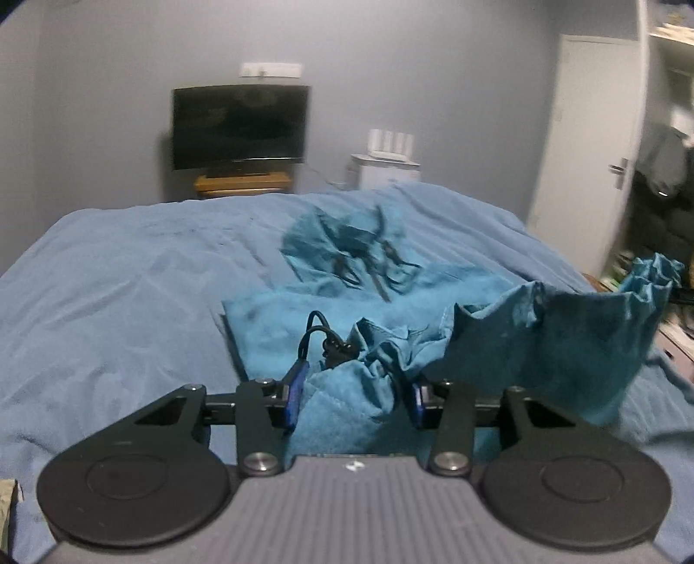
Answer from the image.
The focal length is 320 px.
Who's closer to the camera, the blue bed @ <129, 282> or the white cabinet @ <385, 169>?
=> the blue bed
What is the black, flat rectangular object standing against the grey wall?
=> It is a flat-screen television.
What distance is there between the white door @ <581, 143> and the dark TV @ <241, 126>? No need to be exact. Spell it out.
=> ten feet
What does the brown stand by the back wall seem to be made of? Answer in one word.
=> Wood
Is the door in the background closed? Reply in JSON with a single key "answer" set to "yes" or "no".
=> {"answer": "yes"}
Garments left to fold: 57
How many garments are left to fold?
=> 57 garments
Estimate the distance between the camera and the white door @ <581, 143>. No need to be exact. Spell it out.
=> seven feet
